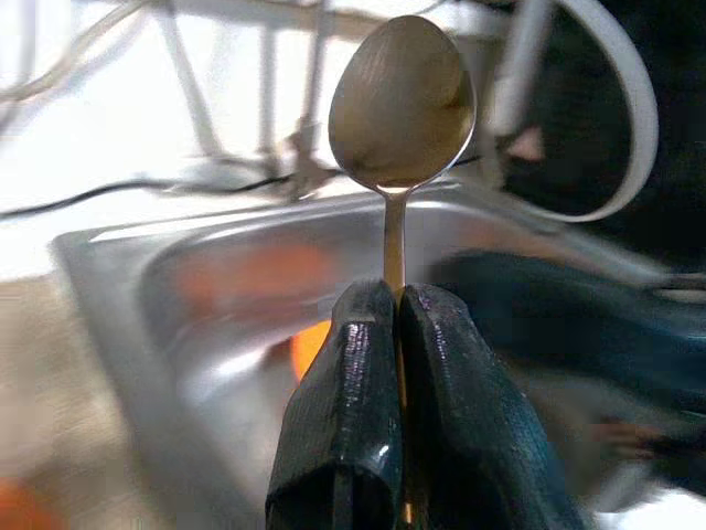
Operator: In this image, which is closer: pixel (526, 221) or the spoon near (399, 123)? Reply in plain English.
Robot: Between the spoon near (399, 123) and pixel (526, 221), the nearer to the camera turns out to be the spoon near (399, 123).
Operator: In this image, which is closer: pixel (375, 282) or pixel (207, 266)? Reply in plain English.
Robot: Between pixel (207, 266) and pixel (375, 282), the nearer to the camera turns out to be pixel (375, 282).
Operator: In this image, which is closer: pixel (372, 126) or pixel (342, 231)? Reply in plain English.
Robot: Between pixel (342, 231) and pixel (372, 126), the nearer to the camera turns out to be pixel (372, 126).
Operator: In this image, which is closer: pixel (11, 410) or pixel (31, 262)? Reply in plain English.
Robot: Between pixel (31, 262) and pixel (11, 410), the nearer to the camera turns out to be pixel (11, 410).
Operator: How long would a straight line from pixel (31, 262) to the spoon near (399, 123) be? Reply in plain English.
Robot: The Euclidean distance from pixel (31, 262) to the spoon near (399, 123) measures 34.1 cm.
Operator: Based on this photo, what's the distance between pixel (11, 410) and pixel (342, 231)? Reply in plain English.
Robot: The Euclidean distance from pixel (11, 410) to pixel (342, 231) measures 38.0 cm.
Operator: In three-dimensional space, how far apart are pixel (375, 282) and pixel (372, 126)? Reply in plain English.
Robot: The real-world distance between pixel (375, 282) and pixel (372, 126) is approximately 5.6 cm.
